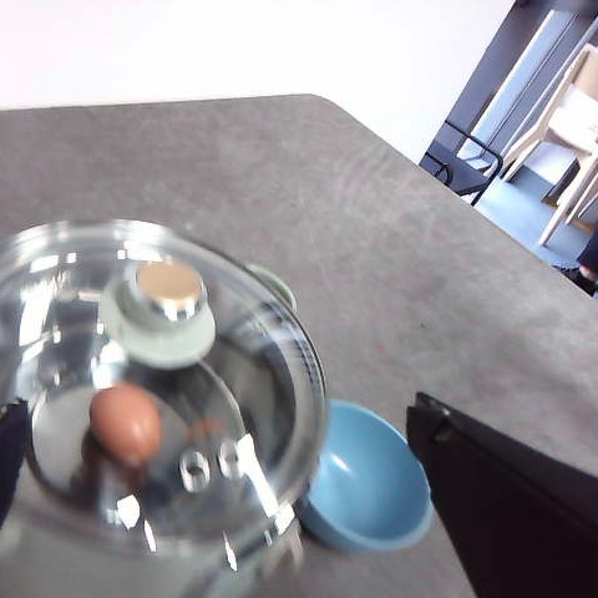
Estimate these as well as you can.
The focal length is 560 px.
Prompt: Were the lid exchanged with an item placed at the very middle of the picture, in which direction, right or left, would the lid be carried? Return JSON.
Response: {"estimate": "right"}

Prompt: Pulling the lid to centre it in the picture: is the leading edge its left or right side? Return JSON.
Response: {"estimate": "right"}

Prompt: After exchanging the two side halves of this picture, would the left half contain the brown egg at x=125, y=416? Return JSON.
Response: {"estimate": "no"}

